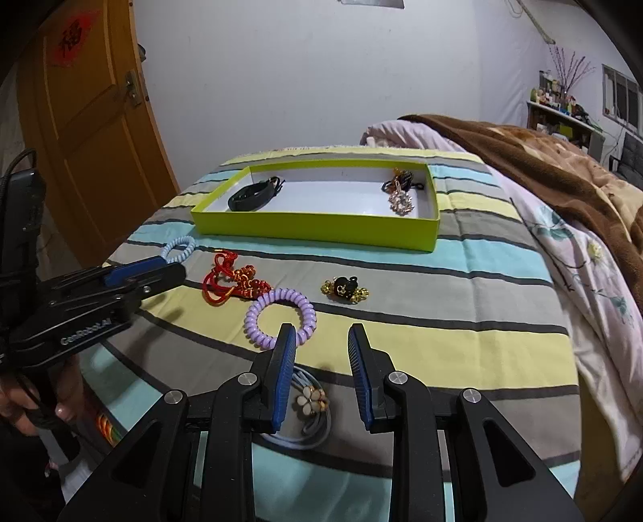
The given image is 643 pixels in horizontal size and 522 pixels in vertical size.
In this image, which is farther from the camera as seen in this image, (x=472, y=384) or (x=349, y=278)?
(x=349, y=278)

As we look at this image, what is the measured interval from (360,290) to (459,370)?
93 mm

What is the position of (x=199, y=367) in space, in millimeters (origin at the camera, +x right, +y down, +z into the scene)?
(-86, 70, 153)

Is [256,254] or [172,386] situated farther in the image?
[256,254]

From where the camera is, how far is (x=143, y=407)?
0.412 ft

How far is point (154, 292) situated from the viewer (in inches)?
5.60

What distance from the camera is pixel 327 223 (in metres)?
0.221

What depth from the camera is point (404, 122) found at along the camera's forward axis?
0.626m

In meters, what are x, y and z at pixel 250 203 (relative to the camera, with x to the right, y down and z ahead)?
(-0.087, -0.083, 0.294)

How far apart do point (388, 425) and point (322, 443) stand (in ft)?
0.212

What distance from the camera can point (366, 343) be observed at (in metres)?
0.100

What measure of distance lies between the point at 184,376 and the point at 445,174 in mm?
408

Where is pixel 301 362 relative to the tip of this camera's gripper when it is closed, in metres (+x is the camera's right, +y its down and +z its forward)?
(-0.013, 0.023, 0.021)

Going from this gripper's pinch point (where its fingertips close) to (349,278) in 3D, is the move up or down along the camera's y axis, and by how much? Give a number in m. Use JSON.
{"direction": "up", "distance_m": 0.029}

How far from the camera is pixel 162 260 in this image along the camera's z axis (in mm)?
185

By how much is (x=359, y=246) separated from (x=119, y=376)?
251 millimetres

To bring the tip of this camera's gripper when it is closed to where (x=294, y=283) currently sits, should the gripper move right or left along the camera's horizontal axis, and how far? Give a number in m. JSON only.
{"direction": "left", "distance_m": 0.022}

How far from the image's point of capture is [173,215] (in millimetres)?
351

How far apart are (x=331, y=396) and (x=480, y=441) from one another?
3.83 inches

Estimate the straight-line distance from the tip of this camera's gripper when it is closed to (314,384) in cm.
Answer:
3.4

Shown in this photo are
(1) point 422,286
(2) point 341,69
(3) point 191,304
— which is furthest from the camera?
(2) point 341,69

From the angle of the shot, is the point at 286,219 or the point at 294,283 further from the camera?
the point at 286,219

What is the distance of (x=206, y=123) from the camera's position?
3.547 feet

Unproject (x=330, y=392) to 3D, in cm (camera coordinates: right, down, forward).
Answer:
(0.6, 7.2, 13.3)

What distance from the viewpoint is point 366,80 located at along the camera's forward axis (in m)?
1.068

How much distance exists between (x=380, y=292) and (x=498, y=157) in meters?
0.592

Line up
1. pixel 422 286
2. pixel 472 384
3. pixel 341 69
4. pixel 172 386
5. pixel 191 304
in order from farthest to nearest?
1. pixel 341 69
2. pixel 191 304
3. pixel 422 286
4. pixel 172 386
5. pixel 472 384
